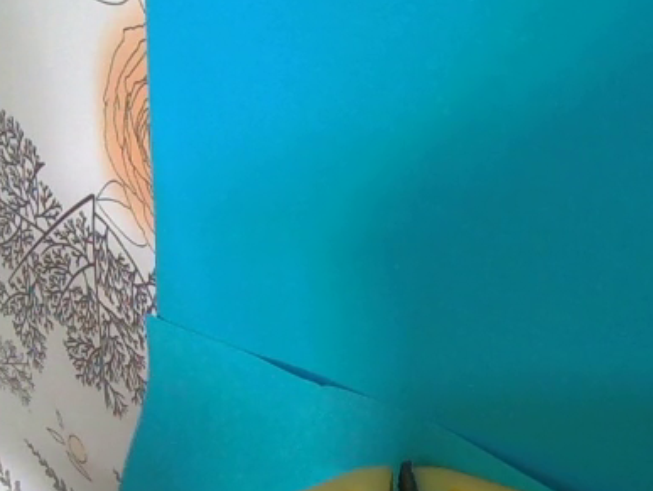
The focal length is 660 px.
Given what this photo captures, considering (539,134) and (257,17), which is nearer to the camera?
(539,134)

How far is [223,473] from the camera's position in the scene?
0.396 feet

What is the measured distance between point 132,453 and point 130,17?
86mm

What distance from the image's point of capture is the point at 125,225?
12.5 cm

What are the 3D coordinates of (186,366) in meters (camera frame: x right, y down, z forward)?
(-0.024, 0.021, 0.120)

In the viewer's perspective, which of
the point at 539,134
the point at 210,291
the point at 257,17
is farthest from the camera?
the point at 210,291

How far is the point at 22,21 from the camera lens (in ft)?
0.431

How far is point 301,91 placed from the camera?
8.8cm

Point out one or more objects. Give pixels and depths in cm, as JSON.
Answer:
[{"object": "sheet", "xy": [530, 142], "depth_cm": 6.8}]

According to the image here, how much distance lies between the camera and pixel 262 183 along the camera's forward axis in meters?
0.097

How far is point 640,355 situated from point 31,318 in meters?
0.139

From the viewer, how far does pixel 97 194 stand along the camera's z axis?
0.129 meters

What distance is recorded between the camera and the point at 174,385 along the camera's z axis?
12.4 centimetres

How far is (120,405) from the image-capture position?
0.143 m

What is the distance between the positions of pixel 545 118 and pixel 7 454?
18.4 cm

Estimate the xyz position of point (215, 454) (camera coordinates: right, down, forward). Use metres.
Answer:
(-0.020, 0.038, 0.121)

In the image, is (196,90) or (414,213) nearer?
(414,213)

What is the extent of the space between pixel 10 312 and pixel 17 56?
0.212ft
